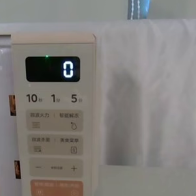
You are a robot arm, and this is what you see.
Input: 40 millimetres of clearance, enough for the display @ <53, 68>?
1) No
2) Yes
Output: 2) Yes
Input: how long the display @ <53, 68> is?
1) 12 millimetres
2) 25 millimetres
3) 53 millimetres
4) 112 millimetres
Output: 3) 53 millimetres
Input: Find which of the orange key @ <57, 188> and the display @ <53, 68> lies farther from the camera.
1) the display
2) the orange key
Output: 2) the orange key
